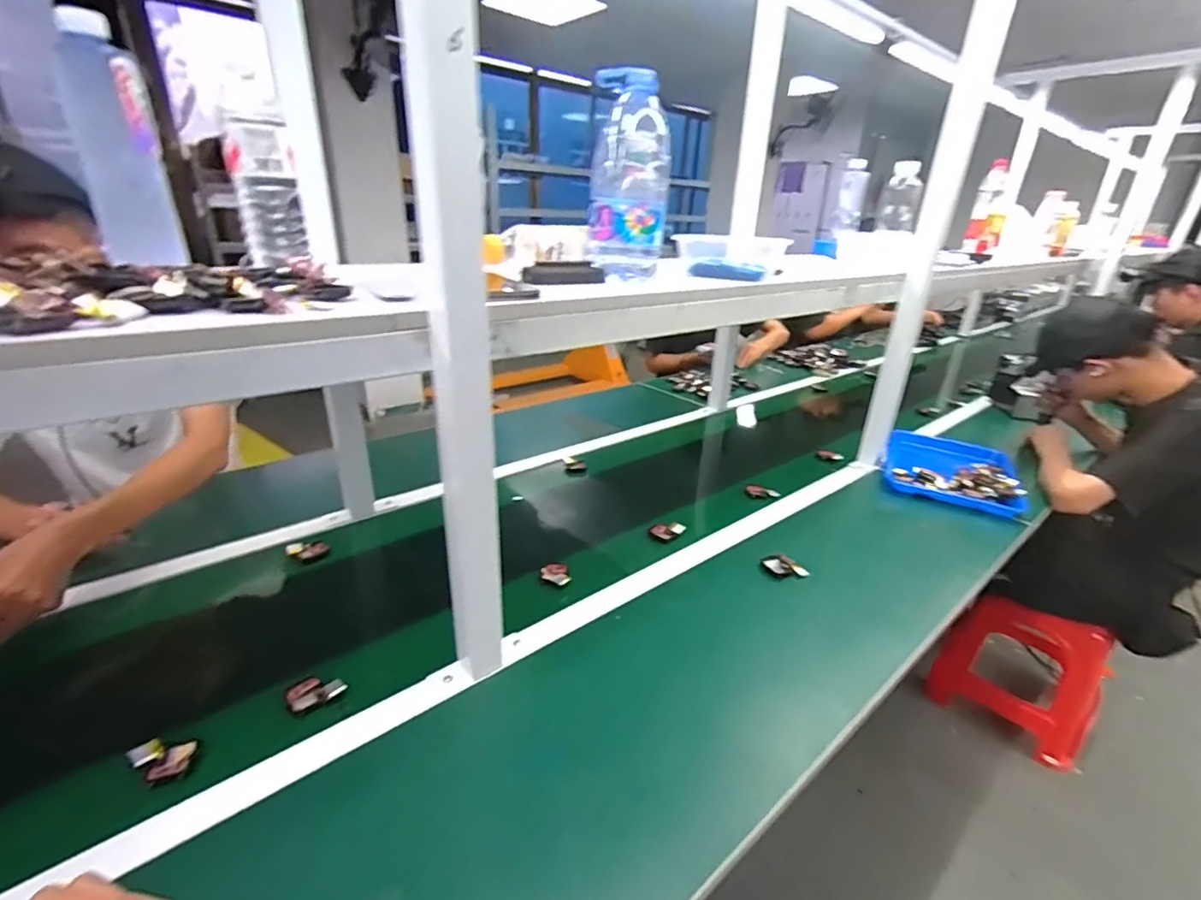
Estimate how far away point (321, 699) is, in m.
0.584
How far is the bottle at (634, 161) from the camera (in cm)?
70.4
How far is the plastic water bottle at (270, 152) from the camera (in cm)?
58.1
